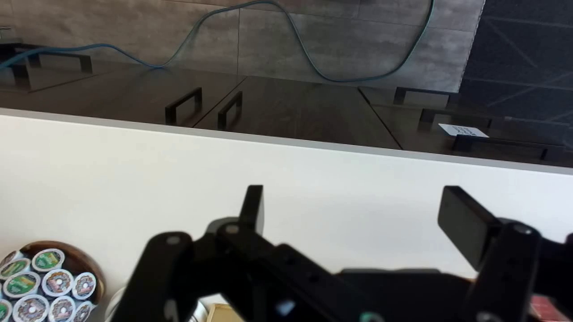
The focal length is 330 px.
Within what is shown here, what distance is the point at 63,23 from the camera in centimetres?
177.1

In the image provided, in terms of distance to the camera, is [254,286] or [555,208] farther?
[555,208]

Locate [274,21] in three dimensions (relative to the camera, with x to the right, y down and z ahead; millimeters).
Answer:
(-75, -722, 1690)

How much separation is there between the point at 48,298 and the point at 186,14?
151.2 cm

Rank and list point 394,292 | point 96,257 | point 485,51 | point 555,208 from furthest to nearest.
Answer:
point 485,51 → point 96,257 → point 555,208 → point 394,292

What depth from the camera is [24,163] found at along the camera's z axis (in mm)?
604

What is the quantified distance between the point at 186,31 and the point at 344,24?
2.720 feet

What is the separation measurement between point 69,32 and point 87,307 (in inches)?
66.73

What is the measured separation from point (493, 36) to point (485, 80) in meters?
0.212

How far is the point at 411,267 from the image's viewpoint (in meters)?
0.651

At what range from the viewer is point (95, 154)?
59.1 centimetres

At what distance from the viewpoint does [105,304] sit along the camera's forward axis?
73.1cm

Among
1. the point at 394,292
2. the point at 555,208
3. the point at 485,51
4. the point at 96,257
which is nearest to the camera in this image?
the point at 394,292

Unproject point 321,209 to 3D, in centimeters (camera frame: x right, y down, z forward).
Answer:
(6.0, 9.0, 61.1)

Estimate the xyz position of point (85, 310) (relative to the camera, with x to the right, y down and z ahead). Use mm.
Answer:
(-411, 302, 665)

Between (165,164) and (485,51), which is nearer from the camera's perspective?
(165,164)

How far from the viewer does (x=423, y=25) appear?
164.4 cm

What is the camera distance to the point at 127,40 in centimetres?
178.5

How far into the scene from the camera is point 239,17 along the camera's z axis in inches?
66.65

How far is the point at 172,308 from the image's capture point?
0.273ft

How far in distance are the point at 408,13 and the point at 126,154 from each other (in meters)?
1.545

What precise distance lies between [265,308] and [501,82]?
1976 mm

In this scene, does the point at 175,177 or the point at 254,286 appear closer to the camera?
the point at 254,286
